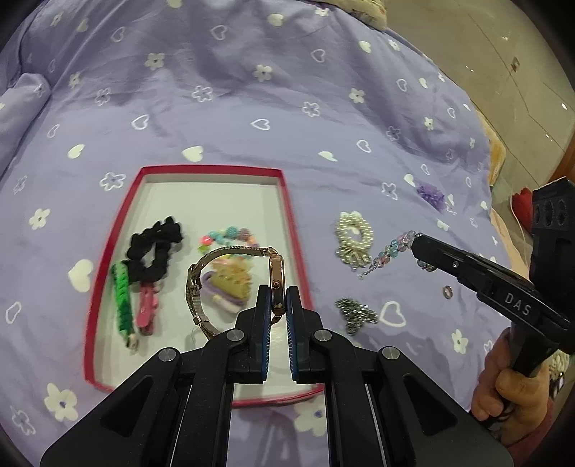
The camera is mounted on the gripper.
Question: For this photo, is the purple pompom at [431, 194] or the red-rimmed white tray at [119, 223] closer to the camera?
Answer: The red-rimmed white tray

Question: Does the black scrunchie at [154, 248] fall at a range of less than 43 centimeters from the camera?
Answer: Yes

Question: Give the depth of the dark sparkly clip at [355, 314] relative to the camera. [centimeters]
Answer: 22.9 centimeters

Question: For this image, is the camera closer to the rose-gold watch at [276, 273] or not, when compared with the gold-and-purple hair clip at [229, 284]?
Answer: Yes

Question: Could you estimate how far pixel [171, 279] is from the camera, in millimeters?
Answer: 211 millimeters

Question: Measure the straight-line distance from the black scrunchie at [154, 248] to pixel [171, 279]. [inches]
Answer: 1.6 inches

